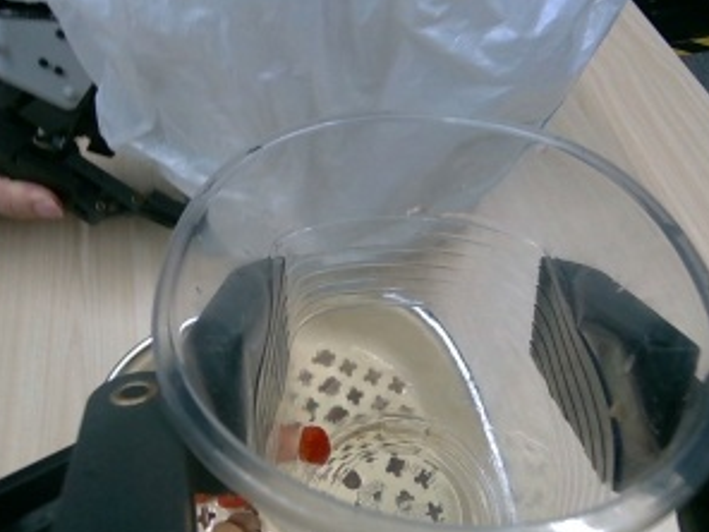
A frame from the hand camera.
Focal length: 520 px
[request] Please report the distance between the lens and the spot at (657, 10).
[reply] 1438 millimeters
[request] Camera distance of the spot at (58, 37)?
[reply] 265 millimeters
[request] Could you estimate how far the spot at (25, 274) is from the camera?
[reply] 361 millimeters
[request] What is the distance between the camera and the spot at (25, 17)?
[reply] 255 millimeters
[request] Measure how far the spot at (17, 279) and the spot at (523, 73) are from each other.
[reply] 350 millimeters
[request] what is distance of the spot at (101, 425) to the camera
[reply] 65 millimeters
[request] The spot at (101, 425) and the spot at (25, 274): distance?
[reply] 355 millimeters
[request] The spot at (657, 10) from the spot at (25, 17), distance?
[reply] 1673 millimeters
